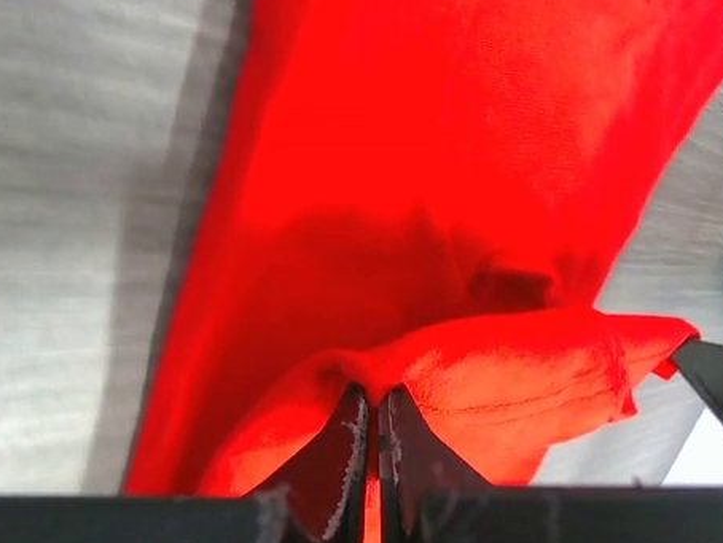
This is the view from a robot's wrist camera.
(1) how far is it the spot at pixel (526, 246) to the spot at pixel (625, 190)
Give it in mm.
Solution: 77 millimetres.
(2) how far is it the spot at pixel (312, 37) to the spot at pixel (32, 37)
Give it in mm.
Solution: 65 millimetres.
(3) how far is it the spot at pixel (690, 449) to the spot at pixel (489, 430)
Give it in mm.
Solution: 571 millimetres.
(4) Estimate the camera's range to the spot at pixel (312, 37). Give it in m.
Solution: 0.167 metres.
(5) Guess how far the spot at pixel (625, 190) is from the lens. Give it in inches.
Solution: 12.2 inches.
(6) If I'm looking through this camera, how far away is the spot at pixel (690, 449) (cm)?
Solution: 67.3 centimetres.
